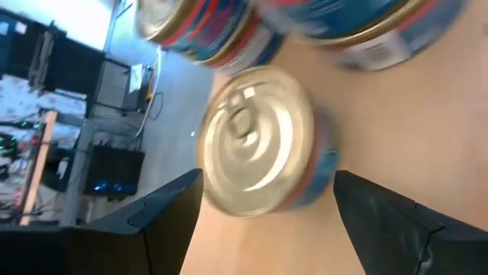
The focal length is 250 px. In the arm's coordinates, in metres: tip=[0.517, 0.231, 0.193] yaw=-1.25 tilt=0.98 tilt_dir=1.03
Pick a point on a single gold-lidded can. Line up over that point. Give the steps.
Single gold-lidded can: at (255, 141)
Spot straight below the gripper: (278, 184)
Gap right in the image ≈ -0.010 m
Gap up in the image ≈ 0.023 m
Image right, in the arm's axes = (cos(yaw), sin(yaw)) = (cos(-1.25), sin(-1.25)) = (0.315, -0.949)
Image up, in the arm's axes = (-sin(yaw), cos(yaw)) = (0.949, 0.315)
Move = gap right × image right + gap up × image up = -0.010 × (0.315, -0.949) + 0.023 × (0.949, 0.315) = (0.019, 0.017) m
Goal = tip + move = (0.517, 0.231) + (0.019, 0.017) = (0.536, 0.248) m
Distance to move = √(0.019² + 0.017²) = 0.025 m
Already lined up (within 0.02 m)? 0.025 ≥ 0.02, so no
